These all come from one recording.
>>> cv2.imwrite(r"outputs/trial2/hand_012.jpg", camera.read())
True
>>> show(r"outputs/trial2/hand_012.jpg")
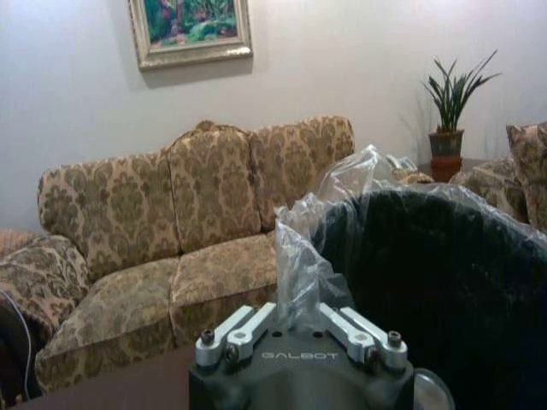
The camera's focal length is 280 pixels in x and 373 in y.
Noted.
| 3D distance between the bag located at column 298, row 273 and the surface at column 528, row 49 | 3.64 m |
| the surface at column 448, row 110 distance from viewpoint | 2.28 m |
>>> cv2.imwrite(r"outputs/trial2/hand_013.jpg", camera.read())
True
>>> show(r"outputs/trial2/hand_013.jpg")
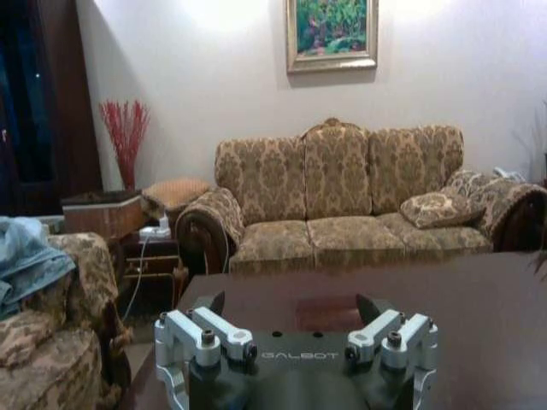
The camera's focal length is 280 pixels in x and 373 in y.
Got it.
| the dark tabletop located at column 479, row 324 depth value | 0.87 m |
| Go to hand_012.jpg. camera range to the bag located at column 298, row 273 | 0.23 m |
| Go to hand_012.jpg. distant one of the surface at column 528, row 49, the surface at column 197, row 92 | the surface at column 528, row 49 |
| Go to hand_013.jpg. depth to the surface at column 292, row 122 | 2.54 m |
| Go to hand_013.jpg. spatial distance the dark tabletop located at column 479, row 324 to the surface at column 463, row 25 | 2.32 m |
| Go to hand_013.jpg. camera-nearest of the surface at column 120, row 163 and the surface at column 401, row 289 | the surface at column 401, row 289 |
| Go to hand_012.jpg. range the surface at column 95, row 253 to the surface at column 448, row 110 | 2.69 m |
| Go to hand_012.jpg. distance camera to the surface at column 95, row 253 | 1.65 m |
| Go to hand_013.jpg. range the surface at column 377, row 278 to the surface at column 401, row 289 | 0.13 m |
